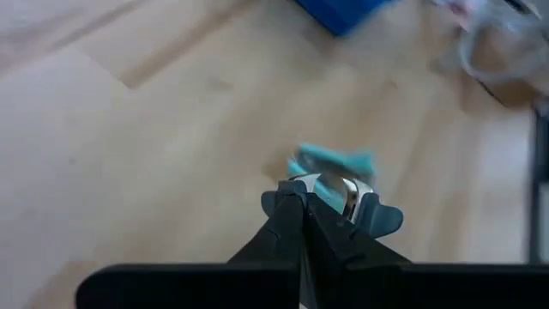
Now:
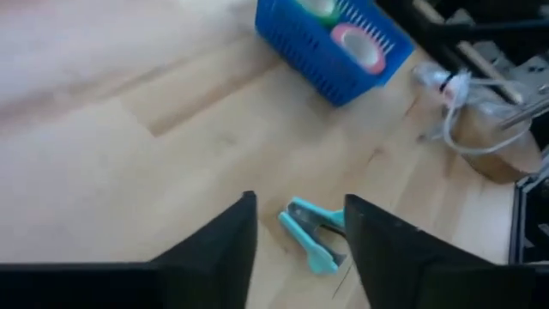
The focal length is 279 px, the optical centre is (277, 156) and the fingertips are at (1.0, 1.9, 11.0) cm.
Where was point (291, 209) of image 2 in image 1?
[300, 159]
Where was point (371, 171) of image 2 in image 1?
[381, 106]
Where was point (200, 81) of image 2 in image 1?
[176, 17]
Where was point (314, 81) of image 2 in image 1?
[310, 8]
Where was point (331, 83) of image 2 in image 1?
[331, 7]
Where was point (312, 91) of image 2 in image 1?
[309, 20]
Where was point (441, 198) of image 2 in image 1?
[458, 131]
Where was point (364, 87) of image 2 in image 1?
[369, 11]
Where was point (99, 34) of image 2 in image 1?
out of view
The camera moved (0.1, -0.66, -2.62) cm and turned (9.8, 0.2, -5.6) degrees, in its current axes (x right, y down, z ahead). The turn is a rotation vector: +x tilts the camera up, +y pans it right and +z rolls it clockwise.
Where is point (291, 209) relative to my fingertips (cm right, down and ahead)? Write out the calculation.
Same point in image 1: (300, 159)
Lens distortion: small
Corrected for the turn = (300, 159) rotated by (-9.8, -0.2, 5.6) degrees = (297, 209)
Disparity in x = 297 − 291 = 6 px, too small to triangulate
Estimated depth ≈ 20.6 cm
Right of the camera = (x − centre x) × depth ÷ focal length = (291 − 277) × 20.6 ÷ 279 = 1.0 cm
Down from the camera = (y − centre y) × depth ÷ focal length = (209 − 156) × 20.6 ÷ 279 = 3.9 cm
From the fingertips = (right, down, depth) − fingertips = (1.0, 3.9, 20.6) − (1.0, 1.9, 11.0) = (0.0, 2.0, 9.6) cm
Would closing now pinch that exact spot? no
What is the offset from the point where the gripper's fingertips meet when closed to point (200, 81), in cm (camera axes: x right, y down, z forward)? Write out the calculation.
Same point in image 1: (176, 17)
Lens distortion: small, but the point shifts too little to triangulate reliably
Estimated depth ≈ 24.0 cm
Right of the camera = (x − centre x) × depth ÷ focal length = (200 − 277) × 24.0 ÷ 279 = -6.6 cm
Down from the camera = (y − centre y) × depth ÷ focal length = (81 − 156) × 24.0 ÷ 279 = -6.5 cm
From the fingertips = (right, down, depth) − fingertips = (-6.6, -6.5, 24.0) − (1.0, 1.9, 11.0) = (-7.6, -8.4, 13.0) cm
Would closing now pinch that exact spot? no
